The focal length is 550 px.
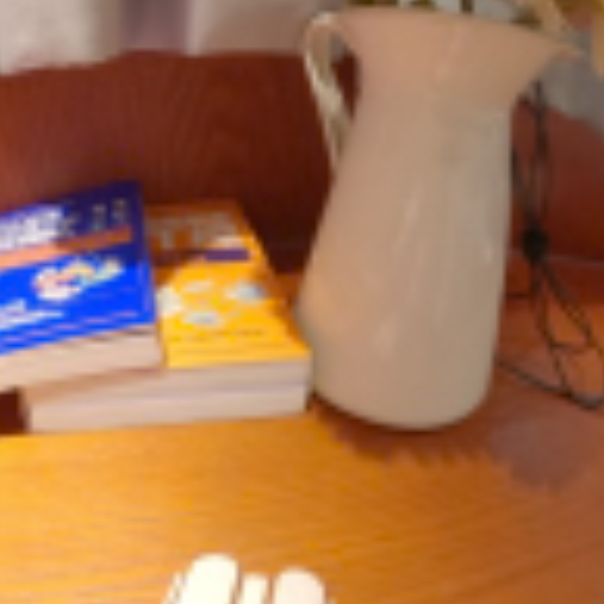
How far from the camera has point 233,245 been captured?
37.4 cm

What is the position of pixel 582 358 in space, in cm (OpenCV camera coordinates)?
(23.1, 3.0, 40.2)

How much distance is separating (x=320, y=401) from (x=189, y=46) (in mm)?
222

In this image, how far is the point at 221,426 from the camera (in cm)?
28.2

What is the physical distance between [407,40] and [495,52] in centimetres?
3.7

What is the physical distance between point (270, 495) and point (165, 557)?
0.061 m

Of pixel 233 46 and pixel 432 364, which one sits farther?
pixel 233 46

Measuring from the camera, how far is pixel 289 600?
16.9cm

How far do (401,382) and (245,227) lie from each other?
0.597 feet

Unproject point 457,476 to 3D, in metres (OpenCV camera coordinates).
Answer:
(0.086, 0.088, 0.274)

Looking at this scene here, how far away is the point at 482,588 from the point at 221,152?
35.9 centimetres

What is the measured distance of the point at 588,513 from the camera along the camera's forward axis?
0.262 m

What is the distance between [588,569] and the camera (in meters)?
0.228

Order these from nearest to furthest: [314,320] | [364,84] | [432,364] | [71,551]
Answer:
[71,551] → [364,84] → [432,364] → [314,320]

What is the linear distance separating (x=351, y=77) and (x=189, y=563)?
1.257 feet

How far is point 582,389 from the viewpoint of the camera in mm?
364

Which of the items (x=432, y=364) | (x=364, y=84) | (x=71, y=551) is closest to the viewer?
(x=71, y=551)

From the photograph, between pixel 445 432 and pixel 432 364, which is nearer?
pixel 432 364

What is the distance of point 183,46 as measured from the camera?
11.76 inches

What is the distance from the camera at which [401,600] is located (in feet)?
0.672

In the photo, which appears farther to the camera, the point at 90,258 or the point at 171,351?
the point at 90,258

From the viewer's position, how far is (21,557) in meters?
0.195

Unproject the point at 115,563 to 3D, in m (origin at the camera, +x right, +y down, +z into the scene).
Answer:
(-0.078, 0.109, 0.201)
